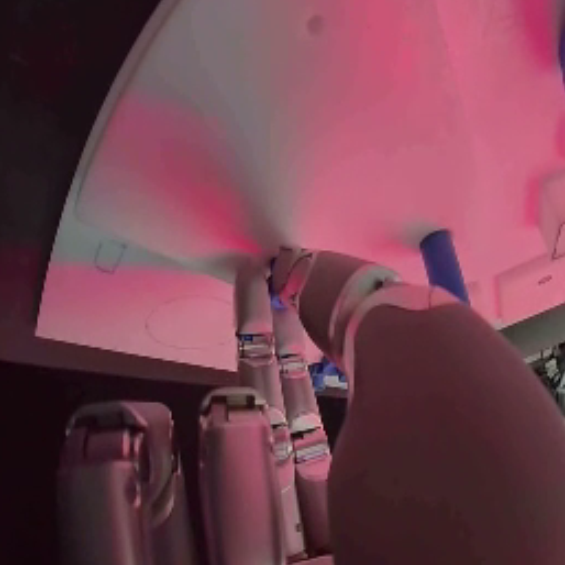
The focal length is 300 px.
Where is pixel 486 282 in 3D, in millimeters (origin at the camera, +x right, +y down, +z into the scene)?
(151, -7, 188)

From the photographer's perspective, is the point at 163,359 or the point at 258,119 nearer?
the point at 258,119

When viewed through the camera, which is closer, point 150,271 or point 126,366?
point 150,271

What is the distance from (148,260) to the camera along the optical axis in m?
0.135

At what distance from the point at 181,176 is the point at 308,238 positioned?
61 millimetres

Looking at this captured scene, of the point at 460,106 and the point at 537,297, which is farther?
the point at 537,297

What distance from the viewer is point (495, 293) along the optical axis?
20.2 centimetres

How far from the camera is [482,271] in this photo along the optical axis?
0.178 metres

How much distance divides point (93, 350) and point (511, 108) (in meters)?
0.252

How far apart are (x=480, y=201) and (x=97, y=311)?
0.677 ft

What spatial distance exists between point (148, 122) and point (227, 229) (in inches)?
2.04

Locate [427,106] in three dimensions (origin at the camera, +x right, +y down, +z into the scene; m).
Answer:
(0.045, -0.051, 0.089)

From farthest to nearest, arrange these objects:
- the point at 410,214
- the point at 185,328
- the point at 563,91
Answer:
the point at 185,328, the point at 410,214, the point at 563,91

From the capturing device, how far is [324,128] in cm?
9.7

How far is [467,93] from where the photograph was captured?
83 millimetres

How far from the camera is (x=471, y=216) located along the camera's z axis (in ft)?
0.436

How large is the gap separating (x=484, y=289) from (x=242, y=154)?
0.195 meters

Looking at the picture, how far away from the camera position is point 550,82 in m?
0.072

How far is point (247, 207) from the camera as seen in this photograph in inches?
4.77

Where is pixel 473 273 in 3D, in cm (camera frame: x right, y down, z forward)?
(13.1, -1.1, 17.9)

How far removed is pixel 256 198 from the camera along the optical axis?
11.8cm

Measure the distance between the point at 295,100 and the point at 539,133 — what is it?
99 mm

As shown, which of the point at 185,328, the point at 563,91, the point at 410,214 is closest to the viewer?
the point at 563,91
